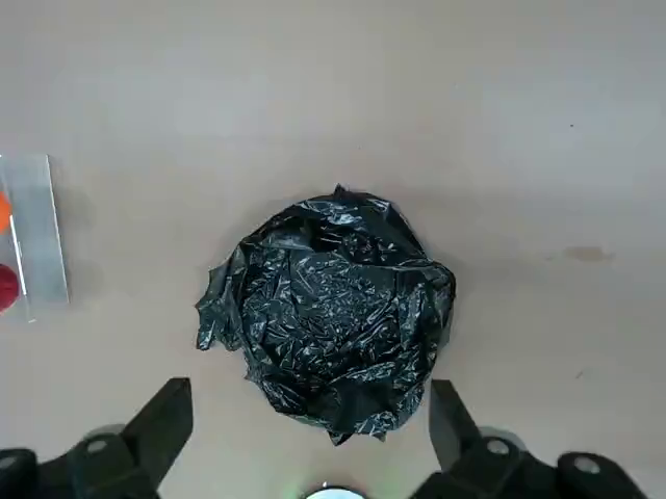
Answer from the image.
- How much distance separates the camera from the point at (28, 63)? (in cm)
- 55.0 centimeters.
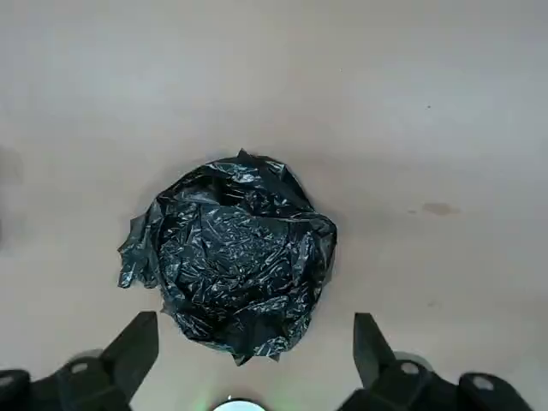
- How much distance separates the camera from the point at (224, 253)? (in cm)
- 61.5 centimeters.
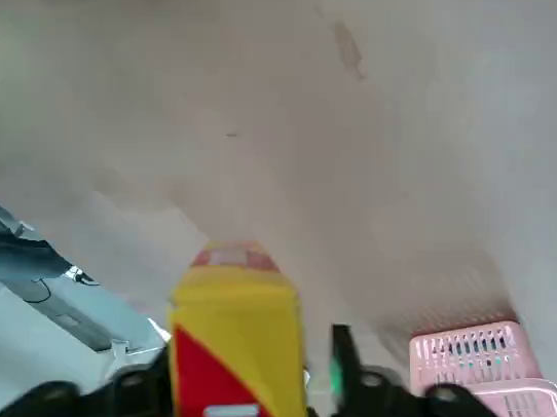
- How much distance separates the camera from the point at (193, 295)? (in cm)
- 10.7 centimeters.
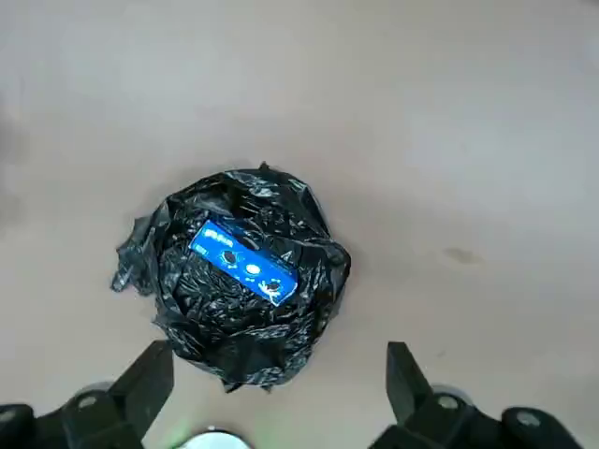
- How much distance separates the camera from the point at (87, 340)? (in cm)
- 65.2 centimeters.
